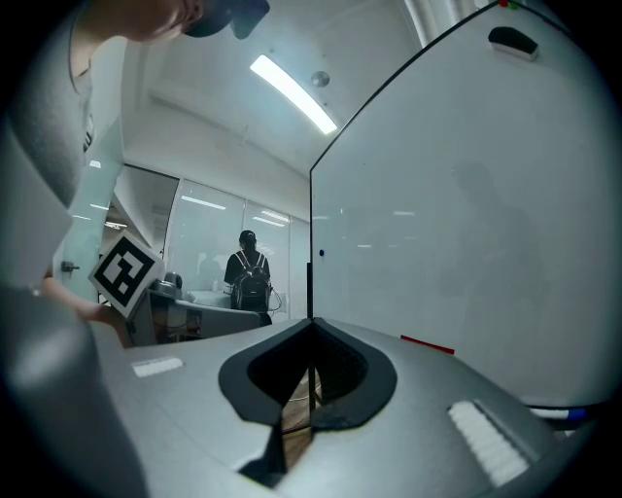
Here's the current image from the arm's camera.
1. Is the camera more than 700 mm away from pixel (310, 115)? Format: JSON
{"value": true}
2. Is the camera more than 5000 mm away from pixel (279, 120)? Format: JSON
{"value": false}
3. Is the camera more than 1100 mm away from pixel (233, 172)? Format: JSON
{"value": true}
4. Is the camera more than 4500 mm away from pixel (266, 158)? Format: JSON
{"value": false}
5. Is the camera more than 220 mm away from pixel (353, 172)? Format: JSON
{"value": true}
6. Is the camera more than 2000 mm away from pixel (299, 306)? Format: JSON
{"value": true}
